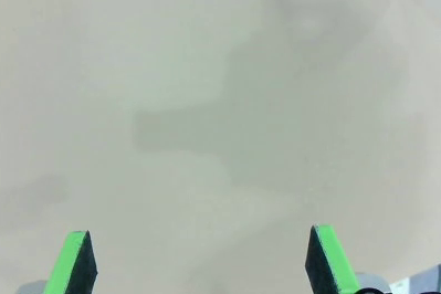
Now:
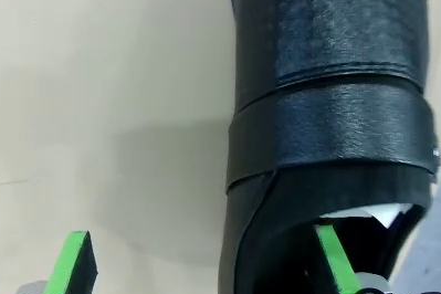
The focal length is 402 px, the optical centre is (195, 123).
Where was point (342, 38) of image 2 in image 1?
out of view
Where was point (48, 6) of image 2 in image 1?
out of view
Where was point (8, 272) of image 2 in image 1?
[206, 28]
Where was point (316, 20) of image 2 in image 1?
out of view
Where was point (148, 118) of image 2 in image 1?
out of view
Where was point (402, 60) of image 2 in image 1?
out of view
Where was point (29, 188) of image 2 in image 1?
out of view
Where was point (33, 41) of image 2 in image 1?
out of view
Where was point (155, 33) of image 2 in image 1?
out of view
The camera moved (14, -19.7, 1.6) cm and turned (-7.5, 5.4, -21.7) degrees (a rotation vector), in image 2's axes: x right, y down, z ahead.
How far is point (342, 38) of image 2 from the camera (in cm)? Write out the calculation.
Match in image 1: out of view, so can't triangulate
Depth by eye ~ 11.0 cm
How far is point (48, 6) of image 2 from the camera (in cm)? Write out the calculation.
Match in image 1: out of view, so can't triangulate
Depth by eye ~ 17.5 cm
